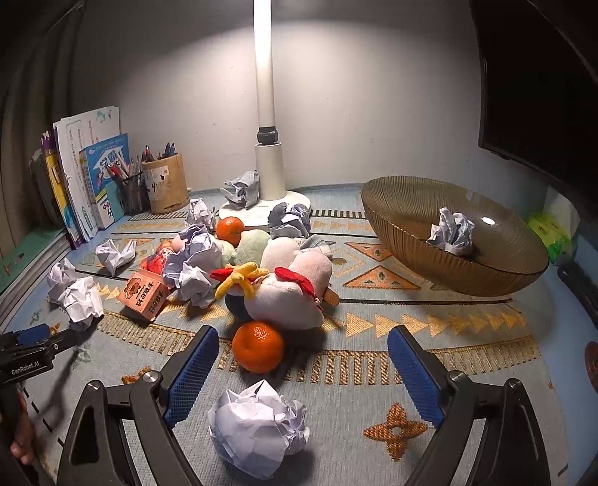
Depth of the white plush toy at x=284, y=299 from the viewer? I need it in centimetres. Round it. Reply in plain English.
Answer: In camera coordinates, the white plush toy at x=284, y=299 has a depth of 15 cm.
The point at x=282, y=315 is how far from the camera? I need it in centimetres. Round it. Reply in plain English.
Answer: The point at x=282, y=315 has a depth from the camera of 16 cm.
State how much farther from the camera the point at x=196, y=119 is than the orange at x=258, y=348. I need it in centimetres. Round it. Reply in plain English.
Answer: The front-to-back separation from the orange at x=258, y=348 back to the point at x=196, y=119 is 25 cm.
